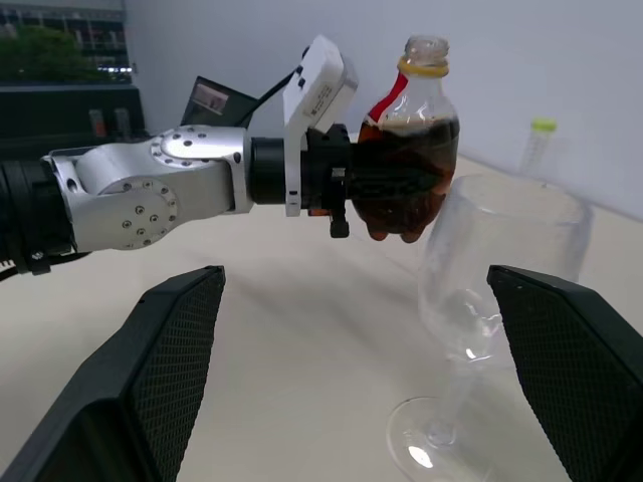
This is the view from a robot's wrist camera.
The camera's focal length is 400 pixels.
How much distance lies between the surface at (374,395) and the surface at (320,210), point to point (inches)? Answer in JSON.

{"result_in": 5.7}

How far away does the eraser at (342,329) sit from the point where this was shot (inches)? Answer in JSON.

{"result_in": null}

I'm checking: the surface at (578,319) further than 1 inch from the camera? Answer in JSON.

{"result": true}

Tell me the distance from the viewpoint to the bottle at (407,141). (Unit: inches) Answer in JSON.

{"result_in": 10.1}

